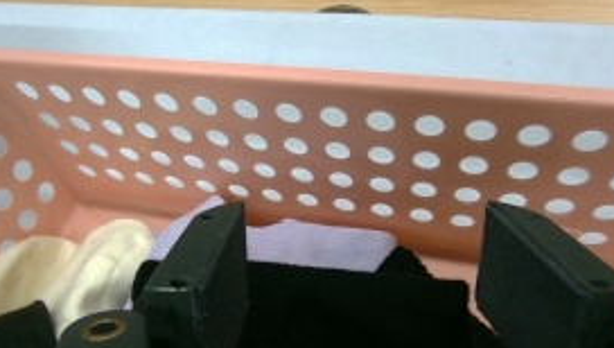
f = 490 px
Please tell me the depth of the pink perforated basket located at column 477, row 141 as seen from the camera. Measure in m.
Roughly 0.148m.
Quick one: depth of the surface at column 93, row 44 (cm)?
32.4cm from the camera.
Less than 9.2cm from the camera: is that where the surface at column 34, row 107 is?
no
